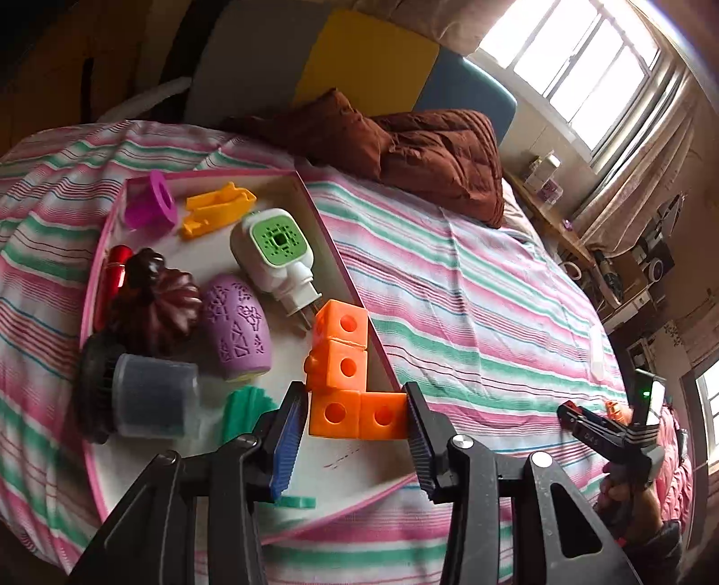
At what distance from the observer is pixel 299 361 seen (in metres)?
0.183

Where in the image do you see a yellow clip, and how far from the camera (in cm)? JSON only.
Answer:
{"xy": [215, 209], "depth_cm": 20.3}

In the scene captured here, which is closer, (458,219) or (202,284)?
(202,284)

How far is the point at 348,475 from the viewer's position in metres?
0.151

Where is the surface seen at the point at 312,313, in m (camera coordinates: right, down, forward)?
(-0.030, 0.000, 0.205)

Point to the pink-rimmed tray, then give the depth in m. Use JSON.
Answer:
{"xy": [335, 256], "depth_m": 0.214}

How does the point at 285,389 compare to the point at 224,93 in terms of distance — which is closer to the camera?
the point at 285,389

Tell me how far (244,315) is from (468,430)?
0.196 metres

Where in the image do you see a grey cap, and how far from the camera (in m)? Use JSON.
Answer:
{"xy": [153, 396], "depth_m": 0.098}

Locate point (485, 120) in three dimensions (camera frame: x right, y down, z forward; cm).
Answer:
(33.3, -48.8, 51.5)

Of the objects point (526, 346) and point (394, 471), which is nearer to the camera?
point (394, 471)

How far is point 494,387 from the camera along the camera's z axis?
9.95 inches

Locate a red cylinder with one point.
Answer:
[112, 279]

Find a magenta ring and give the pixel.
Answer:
(153, 204)

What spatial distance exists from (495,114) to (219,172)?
0.998m

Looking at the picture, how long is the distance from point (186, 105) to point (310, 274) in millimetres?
972

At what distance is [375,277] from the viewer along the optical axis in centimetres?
26.1

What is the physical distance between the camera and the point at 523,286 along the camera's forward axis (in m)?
0.414

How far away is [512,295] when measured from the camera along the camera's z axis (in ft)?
1.243

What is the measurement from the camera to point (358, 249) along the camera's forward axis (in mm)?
271

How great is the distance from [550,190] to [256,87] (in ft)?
4.441

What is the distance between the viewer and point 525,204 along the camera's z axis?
0.877 m
